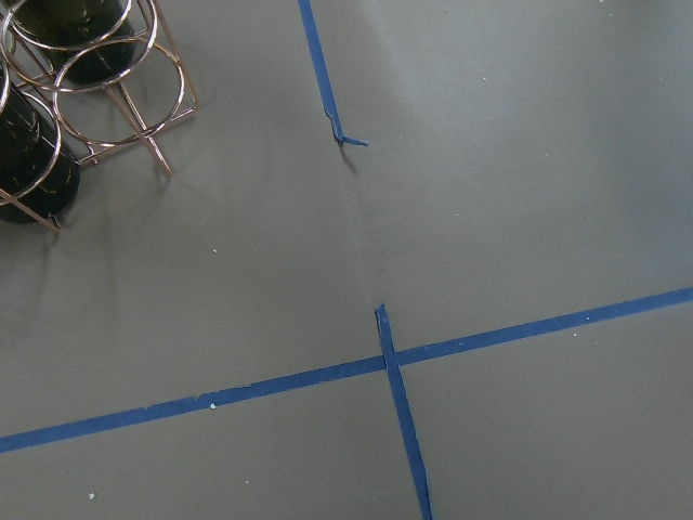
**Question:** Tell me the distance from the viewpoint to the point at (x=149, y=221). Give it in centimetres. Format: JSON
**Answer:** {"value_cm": 37.3}

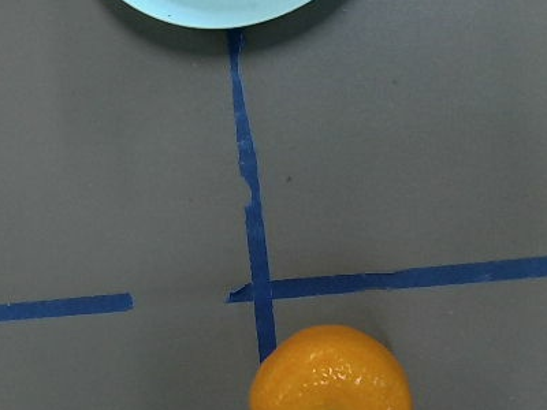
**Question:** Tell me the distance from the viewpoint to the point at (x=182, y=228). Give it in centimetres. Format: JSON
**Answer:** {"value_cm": 35.0}

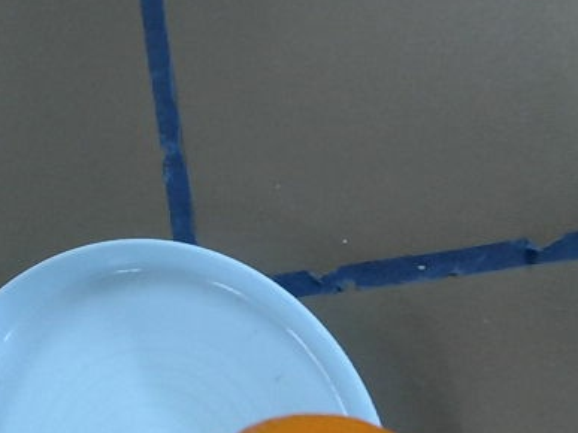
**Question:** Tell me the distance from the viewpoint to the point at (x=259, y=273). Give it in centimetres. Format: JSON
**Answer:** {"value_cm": 26.4}

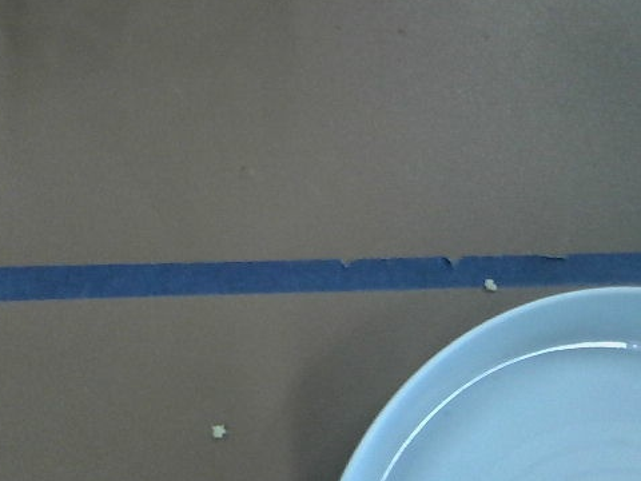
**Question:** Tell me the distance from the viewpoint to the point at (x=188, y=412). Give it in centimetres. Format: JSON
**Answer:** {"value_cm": 17.0}

